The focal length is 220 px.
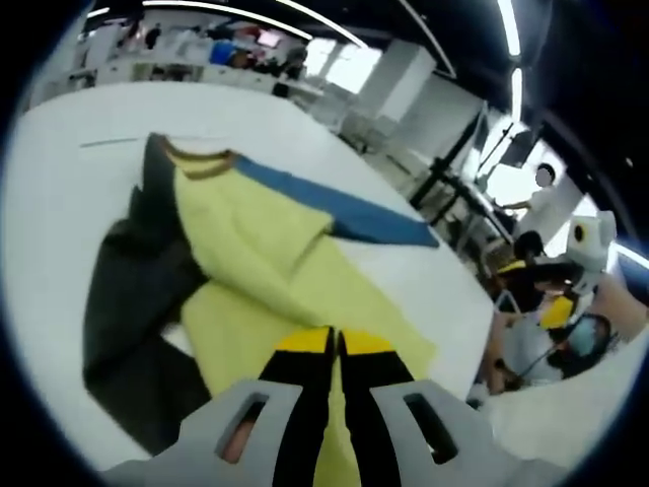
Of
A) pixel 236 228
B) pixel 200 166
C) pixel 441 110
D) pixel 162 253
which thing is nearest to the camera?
pixel 162 253

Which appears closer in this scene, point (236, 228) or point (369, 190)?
point (236, 228)

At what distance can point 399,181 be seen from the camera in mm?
3816

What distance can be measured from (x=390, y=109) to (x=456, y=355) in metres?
4.23

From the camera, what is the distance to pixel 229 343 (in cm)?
12.6

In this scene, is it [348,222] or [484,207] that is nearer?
[348,222]

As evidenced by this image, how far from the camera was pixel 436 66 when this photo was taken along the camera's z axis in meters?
3.19

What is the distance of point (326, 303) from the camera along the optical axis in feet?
0.66

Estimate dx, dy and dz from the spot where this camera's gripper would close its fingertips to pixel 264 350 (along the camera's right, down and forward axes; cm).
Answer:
(-4.8, 3.1, 1.1)

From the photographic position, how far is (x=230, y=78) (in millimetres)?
1473

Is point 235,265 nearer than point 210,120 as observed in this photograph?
Yes

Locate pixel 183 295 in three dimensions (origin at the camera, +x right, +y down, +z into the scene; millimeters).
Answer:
(-113, 43, 128)

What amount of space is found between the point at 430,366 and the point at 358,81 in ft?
17.94

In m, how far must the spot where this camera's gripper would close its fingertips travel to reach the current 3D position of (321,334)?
0.02

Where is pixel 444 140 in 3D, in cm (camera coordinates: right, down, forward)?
(226.8, -198.7, 366.8)

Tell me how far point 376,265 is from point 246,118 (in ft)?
1.61

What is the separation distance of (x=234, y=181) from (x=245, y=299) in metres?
0.18

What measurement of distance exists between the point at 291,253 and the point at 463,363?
280mm

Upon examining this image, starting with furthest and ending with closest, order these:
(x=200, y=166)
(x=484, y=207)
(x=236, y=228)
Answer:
(x=484, y=207) → (x=200, y=166) → (x=236, y=228)

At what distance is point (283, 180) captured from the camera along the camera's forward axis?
0.32 metres

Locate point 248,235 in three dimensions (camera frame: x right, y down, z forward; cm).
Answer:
(-8.5, -0.2, 20.5)

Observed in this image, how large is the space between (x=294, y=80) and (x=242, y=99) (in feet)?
9.07

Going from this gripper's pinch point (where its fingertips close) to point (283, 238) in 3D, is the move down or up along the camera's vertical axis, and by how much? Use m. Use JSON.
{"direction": "up", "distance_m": 0.049}

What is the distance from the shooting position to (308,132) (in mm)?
601

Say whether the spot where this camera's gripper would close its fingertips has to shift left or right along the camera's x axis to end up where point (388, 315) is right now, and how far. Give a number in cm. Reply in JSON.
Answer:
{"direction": "right", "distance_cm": 6.6}

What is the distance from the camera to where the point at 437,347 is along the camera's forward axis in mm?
228

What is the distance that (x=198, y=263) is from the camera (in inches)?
6.01
